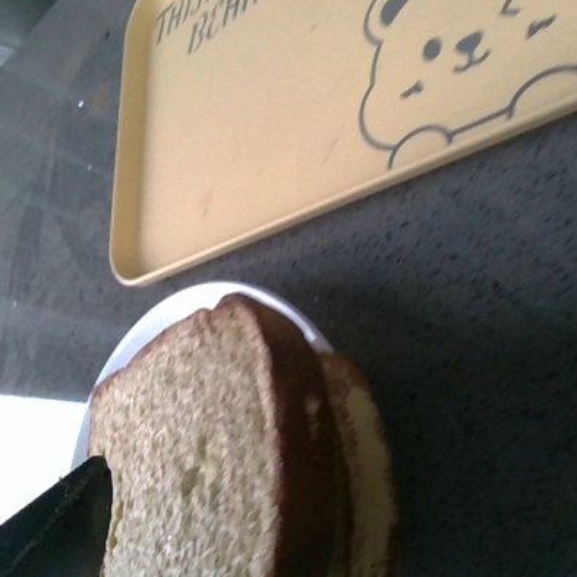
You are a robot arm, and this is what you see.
**Question:** Is the wooden tray at (x=280, y=103) to the left or right of the plate at (x=163, y=312) in the image?
**Answer:** Right

**Question:** Does moving the gripper forward 0.39 m result in the fingertips stopping short of the plate at (x=163, y=312)?
**Answer:** No

**Question:** To get the wooden tray at (x=280, y=103) onto the plate at (x=163, y=312), is the required image direction down or up?
**Answer:** Down

